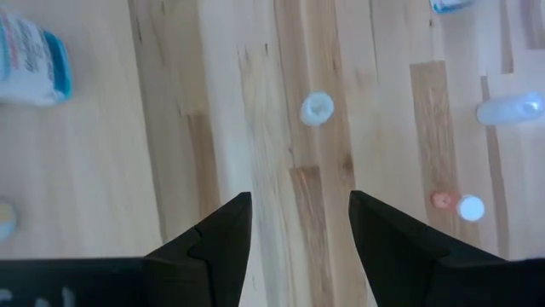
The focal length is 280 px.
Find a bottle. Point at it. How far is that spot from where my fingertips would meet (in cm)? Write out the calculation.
Where the fingertips would meet: at (300, 204), depth ≈ 11.0 cm
Bottle: at (513, 109), depth ≈ 30.3 cm
Forward = object depth - fingertip depth = 30.3 - 11.0 = 19.3 cm
Right of the fingertips ≈ 25.5 cm
Down from the fingertips ≈ -7.1 cm
Distance = √(forward² + right² + down²) = √(19.3² + 25.5² + (-7.1)²) = 32.8 cm
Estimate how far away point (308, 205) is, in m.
0.357
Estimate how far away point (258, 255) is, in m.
0.358
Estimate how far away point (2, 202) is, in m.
0.208
